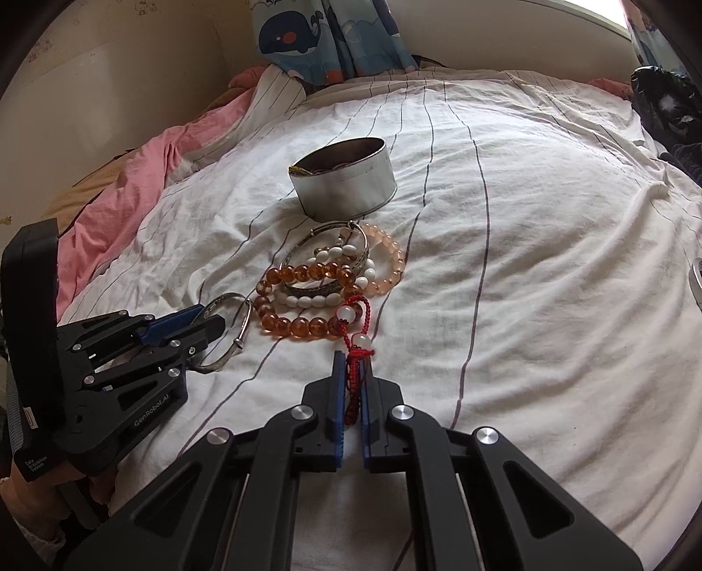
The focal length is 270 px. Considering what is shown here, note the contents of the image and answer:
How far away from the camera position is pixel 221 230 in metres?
0.233

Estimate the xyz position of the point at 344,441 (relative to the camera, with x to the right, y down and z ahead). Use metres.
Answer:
(-0.003, 0.060, 0.098)

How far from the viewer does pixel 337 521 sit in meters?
0.076

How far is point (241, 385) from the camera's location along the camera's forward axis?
129 mm

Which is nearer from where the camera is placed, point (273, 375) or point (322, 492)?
point (322, 492)

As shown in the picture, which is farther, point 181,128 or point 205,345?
point 181,128

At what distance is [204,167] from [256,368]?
0.647 meters

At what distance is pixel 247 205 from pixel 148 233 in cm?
21.4

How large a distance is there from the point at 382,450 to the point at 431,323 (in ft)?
0.296

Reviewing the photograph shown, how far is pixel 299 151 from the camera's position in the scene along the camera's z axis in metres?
0.372

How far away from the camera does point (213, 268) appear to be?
217mm

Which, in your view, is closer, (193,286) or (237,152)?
(193,286)

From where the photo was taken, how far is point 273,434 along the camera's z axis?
6.5 centimetres

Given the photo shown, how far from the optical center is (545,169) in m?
0.194

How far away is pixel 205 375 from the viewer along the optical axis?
5.34 inches

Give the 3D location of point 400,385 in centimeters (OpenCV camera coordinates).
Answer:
(2.3, 4.3, 12.1)

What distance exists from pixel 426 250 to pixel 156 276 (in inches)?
10.61
